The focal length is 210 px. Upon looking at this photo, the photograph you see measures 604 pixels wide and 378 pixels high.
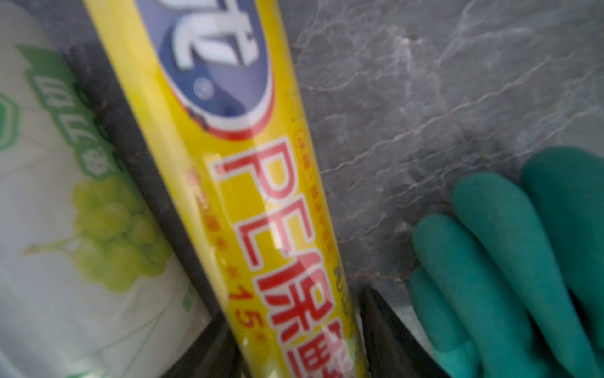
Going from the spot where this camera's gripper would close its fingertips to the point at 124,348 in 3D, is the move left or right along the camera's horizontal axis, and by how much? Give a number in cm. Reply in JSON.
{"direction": "left", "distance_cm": 5.5}

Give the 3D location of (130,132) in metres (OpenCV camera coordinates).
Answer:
(-0.068, -0.019, 0.084)

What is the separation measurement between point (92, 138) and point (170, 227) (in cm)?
4.2

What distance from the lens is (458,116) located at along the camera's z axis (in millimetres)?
71

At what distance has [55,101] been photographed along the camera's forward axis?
6.2cm

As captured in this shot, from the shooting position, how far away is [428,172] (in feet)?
0.252

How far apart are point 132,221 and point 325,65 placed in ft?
0.272

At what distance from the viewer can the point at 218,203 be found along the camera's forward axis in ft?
0.169

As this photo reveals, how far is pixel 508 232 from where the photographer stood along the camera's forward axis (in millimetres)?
57

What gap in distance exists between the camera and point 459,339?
76 mm

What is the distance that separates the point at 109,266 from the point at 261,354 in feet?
0.170

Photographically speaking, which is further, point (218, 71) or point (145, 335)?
point (145, 335)

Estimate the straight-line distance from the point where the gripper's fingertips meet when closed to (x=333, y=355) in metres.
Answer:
0.031

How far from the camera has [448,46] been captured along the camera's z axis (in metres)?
0.065

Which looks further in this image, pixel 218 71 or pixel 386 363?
pixel 386 363

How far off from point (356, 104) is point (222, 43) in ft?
0.146

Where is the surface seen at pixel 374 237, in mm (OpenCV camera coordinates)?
(30, 20, 86)

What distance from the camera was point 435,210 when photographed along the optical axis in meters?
0.081

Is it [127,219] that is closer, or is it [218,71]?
[218,71]

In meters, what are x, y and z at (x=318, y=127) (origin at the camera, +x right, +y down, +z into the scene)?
(0.006, -0.019, 0.076)

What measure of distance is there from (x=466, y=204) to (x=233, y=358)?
9.0 centimetres

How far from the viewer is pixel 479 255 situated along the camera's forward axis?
65 mm

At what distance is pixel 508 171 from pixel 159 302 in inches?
5.13

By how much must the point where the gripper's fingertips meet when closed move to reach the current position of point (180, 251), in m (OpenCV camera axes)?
(-0.057, -0.022, 0.003)
